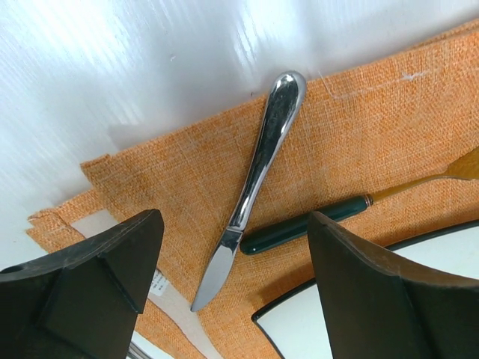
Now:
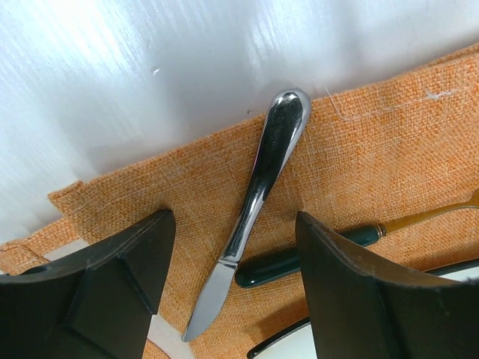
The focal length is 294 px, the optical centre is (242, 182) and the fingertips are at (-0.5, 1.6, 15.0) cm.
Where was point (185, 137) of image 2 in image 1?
[197, 115]
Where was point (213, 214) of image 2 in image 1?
[222, 187]
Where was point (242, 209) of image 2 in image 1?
[246, 182]
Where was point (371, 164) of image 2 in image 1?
[358, 139]
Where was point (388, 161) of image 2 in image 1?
[373, 136]
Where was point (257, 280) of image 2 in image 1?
[259, 248]
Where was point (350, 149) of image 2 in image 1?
[340, 125]
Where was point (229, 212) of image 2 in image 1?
[235, 184]
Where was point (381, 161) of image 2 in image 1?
[367, 136]
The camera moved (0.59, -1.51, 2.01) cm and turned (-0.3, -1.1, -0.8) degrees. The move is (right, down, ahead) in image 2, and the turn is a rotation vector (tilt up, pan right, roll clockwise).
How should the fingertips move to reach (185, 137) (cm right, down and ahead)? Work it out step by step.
Same point in image 1: (197, 115)
Lens distortion: small
Without the rotation = (197, 115) rotated by (0.3, 1.1, 0.8) degrees = (204, 113)
Parallax in y = 113 - 137 = -24 px
Pixels from centre = 113 - 182 = -69 px
Depth = (focal length * move down - pixels from centre * move ahead) / parallax = (294 * (-1.51) - (-69) * 2.01) / (-24) = (-443.94 - (-138.69)) / (-24) = -305.25 / (-24) = 12.7 cm
Right of the camera = (x - centre x) * depth / focal length = (185 - 242) * 12.7 / 294 = -2.5 cm
Down from the camera = (y - centre y) * depth / focal length = (137 - 182) * 12.7 / 294 = -1.9 cm
From the fingertips = (right, down, depth) - fingertips = (-2.5, -1.9, 12.7) - (-0.5, 1.6, 15.0) = (-2.0, -3.5, -2.3) cm
Would the fingertips close on that exact spot? no
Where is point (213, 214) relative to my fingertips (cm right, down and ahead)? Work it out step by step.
Same point in image 1: (222, 187)
Lens distortion: small
Without the rotation = (222, 187) rotated by (0.3, 1.1, 0.8) degrees = (228, 185)
Parallax in y = 185 - 214 = -29 px
Pixels from centre = 185 - 182 = 3 px
Depth = (focal length * move down - pixels from centre * move ahead) / parallax = (294 * (-1.51) - 3 * 2.01) / (-29) = (-443.94 - 6.03) / (-29) = -449.97 / (-29) = 15.5 cm
Right of the camera = (x - centre x) * depth / focal length = (213 - 242) * 15.5 / 294 = -1.5 cm
Down from the camera = (y - centre y) * depth / focal length = (214 - 182) * 15.5 / 294 = 1.7 cm
From the fingertips = (right, down, depth) - fingertips = (-1.5, 1.7, 15.5) - (-0.5, 1.6, 15.0) = (-1.0, 0.1, 0.5) cm
Would the fingertips close on that exact spot? yes
